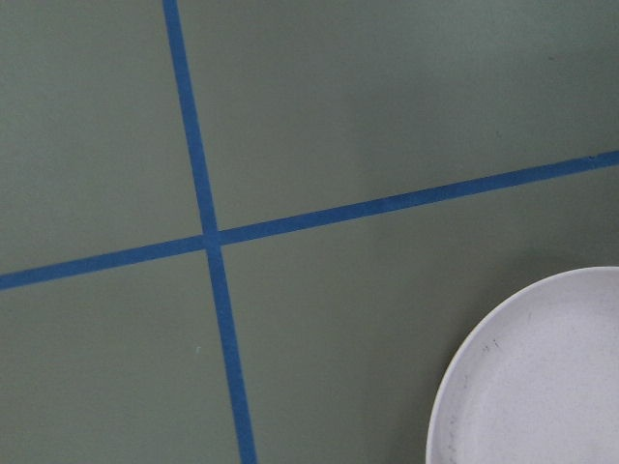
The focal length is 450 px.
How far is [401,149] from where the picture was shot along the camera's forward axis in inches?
10.77

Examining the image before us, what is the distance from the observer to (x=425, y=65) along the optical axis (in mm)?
280

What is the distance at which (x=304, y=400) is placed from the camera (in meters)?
0.260

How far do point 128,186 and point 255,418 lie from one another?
0.505 ft

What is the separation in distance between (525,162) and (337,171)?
0.117m

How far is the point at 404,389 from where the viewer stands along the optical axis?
0.862ft

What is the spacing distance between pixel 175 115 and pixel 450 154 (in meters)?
0.169

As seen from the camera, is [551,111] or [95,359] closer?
[95,359]

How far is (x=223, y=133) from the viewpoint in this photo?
0.269m

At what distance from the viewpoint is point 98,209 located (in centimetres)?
26.3

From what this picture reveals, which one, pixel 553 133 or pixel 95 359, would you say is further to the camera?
pixel 553 133

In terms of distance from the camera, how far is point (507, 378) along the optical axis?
0.270 meters

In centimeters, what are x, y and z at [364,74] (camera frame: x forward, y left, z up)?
(27.7, -3.3, 9.9)

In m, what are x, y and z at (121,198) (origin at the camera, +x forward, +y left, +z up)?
(0.264, 0.110, 0.021)

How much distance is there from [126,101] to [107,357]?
0.492 ft

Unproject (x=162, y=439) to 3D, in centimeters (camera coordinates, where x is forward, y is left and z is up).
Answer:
(25.6, 8.4, -11.7)

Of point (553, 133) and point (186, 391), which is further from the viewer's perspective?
point (553, 133)

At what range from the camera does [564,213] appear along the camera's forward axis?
276 millimetres

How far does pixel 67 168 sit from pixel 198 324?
0.120 m

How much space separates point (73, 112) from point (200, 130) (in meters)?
0.076

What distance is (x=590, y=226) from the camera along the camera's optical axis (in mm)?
277
